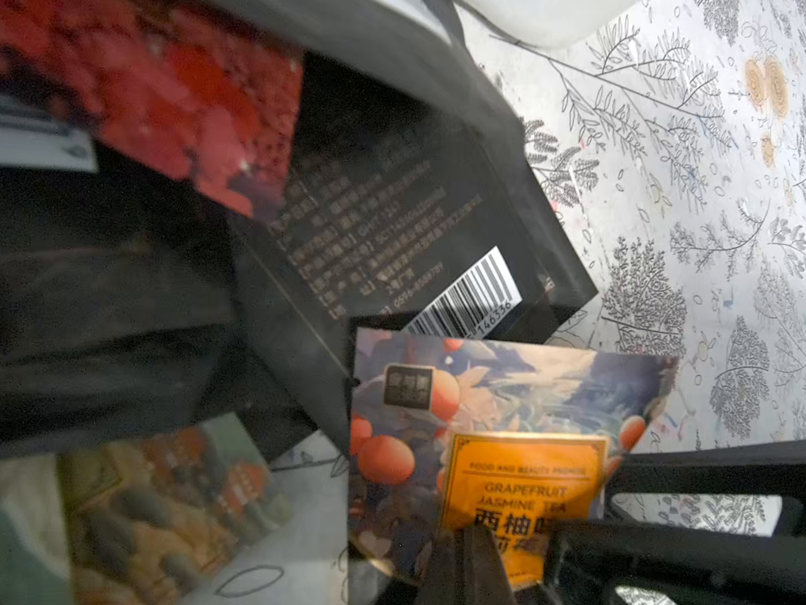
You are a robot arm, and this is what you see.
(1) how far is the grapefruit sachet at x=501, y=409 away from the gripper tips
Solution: Around 1.5in.
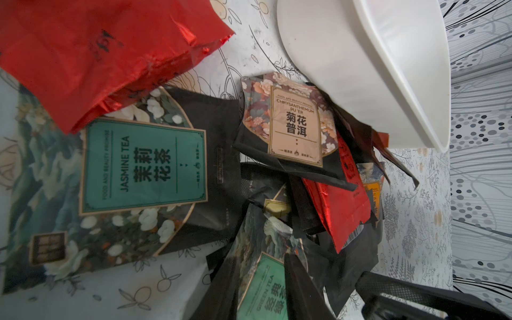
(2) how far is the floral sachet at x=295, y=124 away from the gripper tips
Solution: Around 3.1in.
